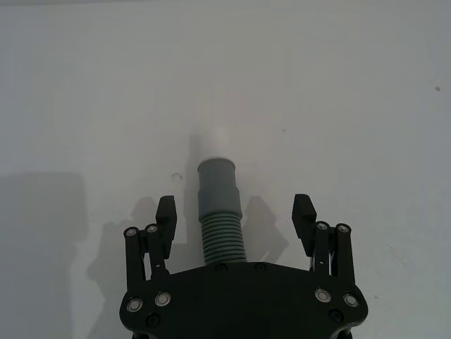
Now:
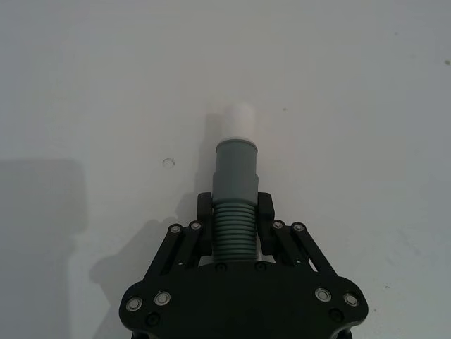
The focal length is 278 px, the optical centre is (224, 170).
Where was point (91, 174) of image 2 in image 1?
[113, 189]
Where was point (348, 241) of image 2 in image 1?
hidden
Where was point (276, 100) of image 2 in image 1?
[279, 126]
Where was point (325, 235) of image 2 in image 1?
hidden
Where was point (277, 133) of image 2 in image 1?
[280, 156]
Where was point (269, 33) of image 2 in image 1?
[273, 66]
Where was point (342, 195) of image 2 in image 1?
[338, 214]
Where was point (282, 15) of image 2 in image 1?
[286, 50]
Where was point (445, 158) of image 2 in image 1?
[435, 181]
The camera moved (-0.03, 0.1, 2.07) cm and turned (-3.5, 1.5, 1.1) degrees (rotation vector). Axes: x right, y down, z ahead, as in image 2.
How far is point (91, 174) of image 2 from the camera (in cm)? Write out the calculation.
Match in image 1: (113, 189)
Lens distortion: small
Corrected for the turn = (113, 189) rotated by (3.5, -1.5, -1.1) degrees = (105, 174)
Shift in x = 105 - 91 = 14 px
Pixels from centre = 105 - 224 = -119 px
Depth = (focal length × move right - pixels from centre × move ahead) / shift = (278 × (-0.03) - (-119) × 2.07) / 14 = (-8.34 - (-246.33)) / 14 = 237.99 / 14 = 17.0 cm
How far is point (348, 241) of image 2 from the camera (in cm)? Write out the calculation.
Match in image 1: hidden, so can't triangulate
Estimated depth ≈ 17.4 cm
